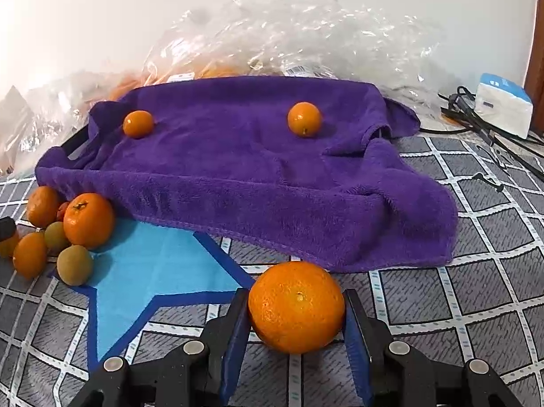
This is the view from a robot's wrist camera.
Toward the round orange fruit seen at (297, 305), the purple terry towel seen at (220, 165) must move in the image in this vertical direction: down.
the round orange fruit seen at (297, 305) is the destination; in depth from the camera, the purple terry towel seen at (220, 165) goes closer
